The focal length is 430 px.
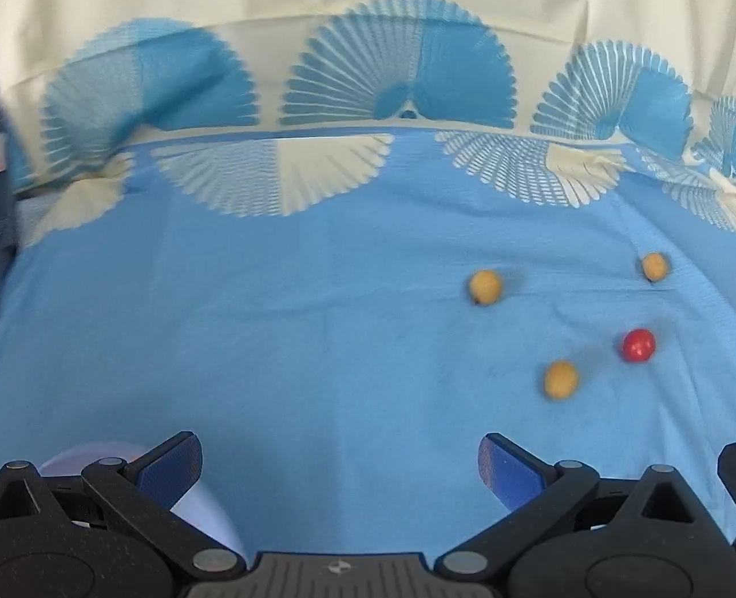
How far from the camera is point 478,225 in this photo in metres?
0.375

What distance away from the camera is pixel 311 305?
0.323 meters

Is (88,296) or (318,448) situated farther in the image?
(88,296)

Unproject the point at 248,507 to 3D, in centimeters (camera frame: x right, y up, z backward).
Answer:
(-7.3, -12.8, -23.3)

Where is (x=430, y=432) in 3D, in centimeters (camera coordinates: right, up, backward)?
(4.2, -8.6, -26.7)

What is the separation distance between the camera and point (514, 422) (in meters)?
0.271

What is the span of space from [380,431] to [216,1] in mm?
410

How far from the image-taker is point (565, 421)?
0.271 metres

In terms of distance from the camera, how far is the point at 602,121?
1.507ft

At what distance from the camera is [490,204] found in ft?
1.289

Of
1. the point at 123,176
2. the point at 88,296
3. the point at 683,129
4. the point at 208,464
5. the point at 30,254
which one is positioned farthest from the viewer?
the point at 683,129

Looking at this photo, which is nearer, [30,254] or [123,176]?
[30,254]

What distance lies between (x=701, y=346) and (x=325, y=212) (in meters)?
0.378

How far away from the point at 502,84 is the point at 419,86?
9.8 cm

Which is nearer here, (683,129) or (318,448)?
(318,448)

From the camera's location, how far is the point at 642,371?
0.964 ft

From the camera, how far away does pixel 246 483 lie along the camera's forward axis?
9.53 inches

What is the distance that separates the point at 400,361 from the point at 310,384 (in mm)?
65

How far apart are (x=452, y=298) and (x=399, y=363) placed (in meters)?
0.072

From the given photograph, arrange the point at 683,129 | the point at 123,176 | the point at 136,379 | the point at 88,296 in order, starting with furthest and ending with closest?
the point at 683,129 > the point at 123,176 > the point at 88,296 > the point at 136,379

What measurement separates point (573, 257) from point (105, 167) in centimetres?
50.0

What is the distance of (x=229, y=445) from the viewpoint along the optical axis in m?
0.257

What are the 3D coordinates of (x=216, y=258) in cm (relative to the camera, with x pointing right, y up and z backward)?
(-12.8, 3.6, -34.5)
